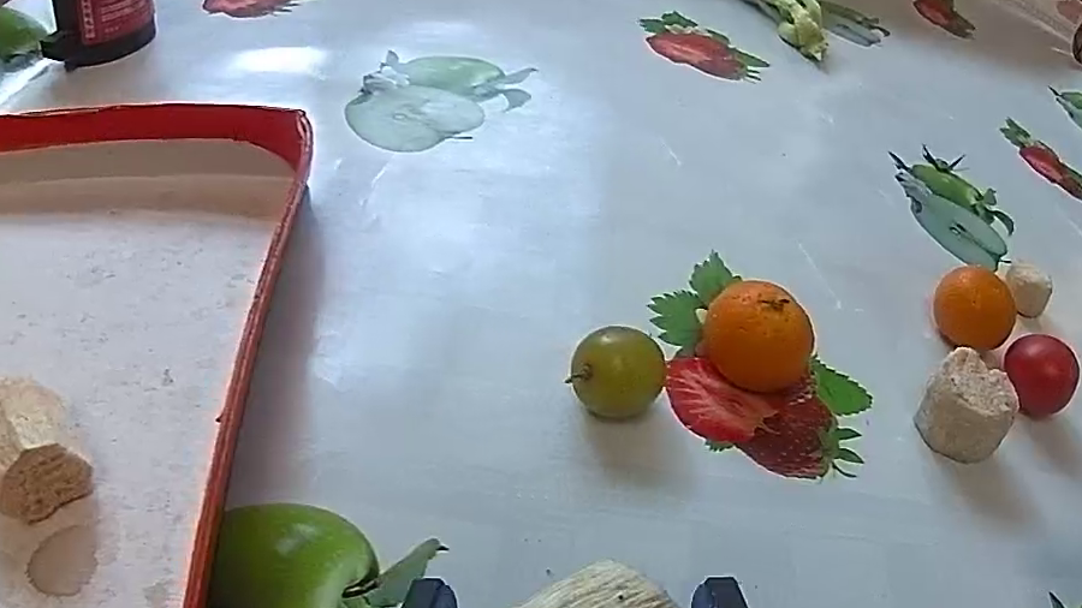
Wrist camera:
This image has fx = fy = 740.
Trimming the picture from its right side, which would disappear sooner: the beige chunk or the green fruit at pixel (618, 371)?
the green fruit
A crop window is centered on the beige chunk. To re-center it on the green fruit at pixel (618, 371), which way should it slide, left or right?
right
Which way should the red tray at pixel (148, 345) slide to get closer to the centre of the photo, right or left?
right
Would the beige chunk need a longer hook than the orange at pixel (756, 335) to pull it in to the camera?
no
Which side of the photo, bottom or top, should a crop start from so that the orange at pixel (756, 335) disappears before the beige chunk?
top
